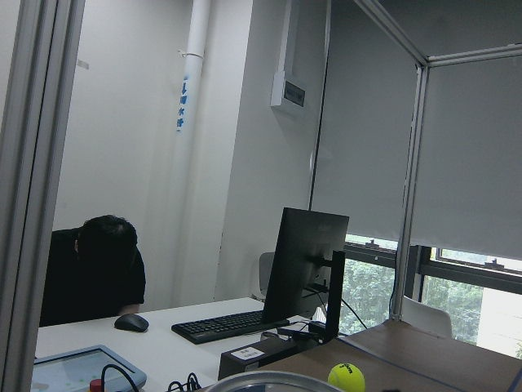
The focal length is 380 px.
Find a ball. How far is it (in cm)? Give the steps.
Location: (345, 376)
Edges: (328, 377), (363, 377)
Size in pixels = 363 − 328 = 35 px
Real size ≈ 6.5 cm
Depth = focal length × real size / size in pixels = 380 × 6.5 / 35 = 70.6 cm
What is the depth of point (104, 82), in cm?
238.8
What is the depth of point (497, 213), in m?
2.36
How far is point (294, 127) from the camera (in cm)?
296.2
